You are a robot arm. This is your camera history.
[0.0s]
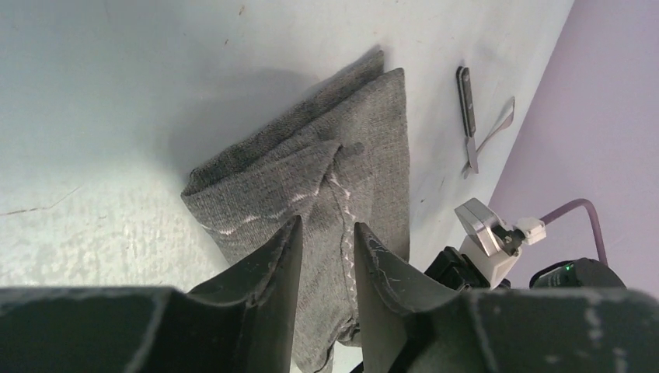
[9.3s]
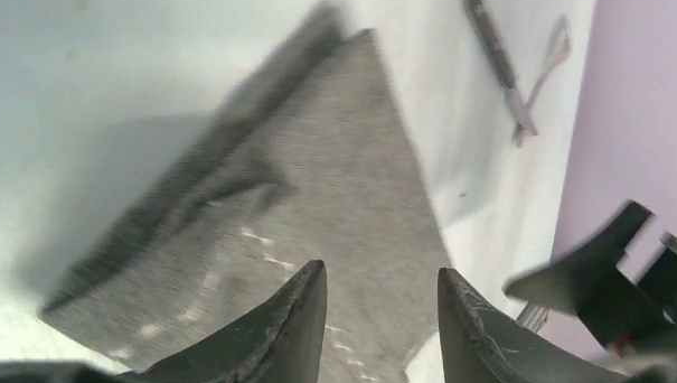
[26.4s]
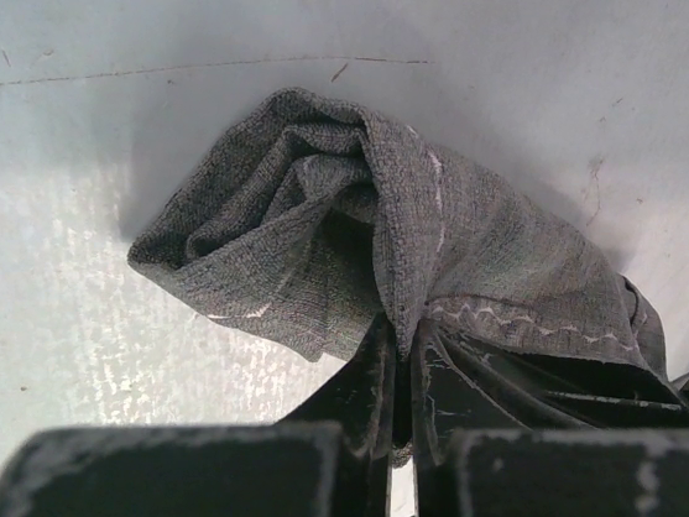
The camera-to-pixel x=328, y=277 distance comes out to 15.4 centimetres.
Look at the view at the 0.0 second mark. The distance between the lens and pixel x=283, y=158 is 15.8 centimetres.
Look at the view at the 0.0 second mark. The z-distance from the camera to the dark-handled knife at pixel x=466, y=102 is 34.8 centimetres.
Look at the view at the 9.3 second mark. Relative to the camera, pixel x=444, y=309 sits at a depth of 12.0 centimetres.
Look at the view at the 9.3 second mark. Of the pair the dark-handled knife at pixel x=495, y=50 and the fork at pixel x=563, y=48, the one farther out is the fork.
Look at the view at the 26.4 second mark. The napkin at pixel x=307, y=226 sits 13.4 centimetres from the camera.
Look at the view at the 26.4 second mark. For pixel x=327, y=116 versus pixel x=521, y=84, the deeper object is pixel x=521, y=84.
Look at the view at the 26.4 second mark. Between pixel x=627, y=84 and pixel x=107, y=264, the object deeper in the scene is pixel x=627, y=84.
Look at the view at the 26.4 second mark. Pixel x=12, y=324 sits 14.8 centimetres from the camera.
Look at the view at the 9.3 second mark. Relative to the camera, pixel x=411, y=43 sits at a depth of 27.5 centimetres.
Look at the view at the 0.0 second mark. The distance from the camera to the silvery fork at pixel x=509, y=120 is 49.8 centimetres.
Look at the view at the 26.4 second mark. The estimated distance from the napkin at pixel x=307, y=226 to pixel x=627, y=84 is 15.5 centimetres.
